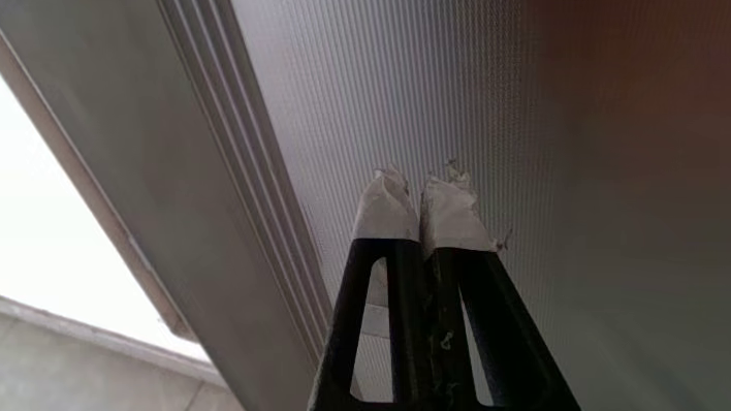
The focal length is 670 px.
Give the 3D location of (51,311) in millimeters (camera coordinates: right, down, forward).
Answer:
(-781, 263, 1642)

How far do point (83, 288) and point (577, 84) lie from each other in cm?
132.2

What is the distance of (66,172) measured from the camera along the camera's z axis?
1.084m

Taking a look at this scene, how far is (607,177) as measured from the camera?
16.37 inches

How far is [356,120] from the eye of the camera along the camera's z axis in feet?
1.509

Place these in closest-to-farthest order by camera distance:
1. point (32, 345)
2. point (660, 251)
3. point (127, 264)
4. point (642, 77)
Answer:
point (642, 77)
point (660, 251)
point (127, 264)
point (32, 345)

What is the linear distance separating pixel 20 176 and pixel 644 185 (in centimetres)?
108.0

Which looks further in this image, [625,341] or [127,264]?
[127,264]

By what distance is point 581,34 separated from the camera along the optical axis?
0.354 m

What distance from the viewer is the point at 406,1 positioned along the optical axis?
37.9 cm

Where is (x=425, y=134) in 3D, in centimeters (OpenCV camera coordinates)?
(4.0, -4.7, 44.7)

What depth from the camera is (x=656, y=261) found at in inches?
17.89

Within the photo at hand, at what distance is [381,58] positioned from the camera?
0.413 m

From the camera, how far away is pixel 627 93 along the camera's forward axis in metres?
0.370

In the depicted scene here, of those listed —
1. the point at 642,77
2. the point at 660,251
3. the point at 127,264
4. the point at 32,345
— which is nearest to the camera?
the point at 642,77

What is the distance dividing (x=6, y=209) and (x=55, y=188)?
228 mm

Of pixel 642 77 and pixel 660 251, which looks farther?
pixel 660 251

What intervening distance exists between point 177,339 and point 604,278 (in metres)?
1.141

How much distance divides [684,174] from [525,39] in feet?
0.412

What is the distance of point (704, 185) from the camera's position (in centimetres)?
39.5

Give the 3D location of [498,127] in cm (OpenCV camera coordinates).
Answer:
(8.3, -4.9, 42.1)

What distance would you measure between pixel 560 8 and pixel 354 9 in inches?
4.60

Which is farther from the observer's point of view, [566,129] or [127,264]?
[127,264]
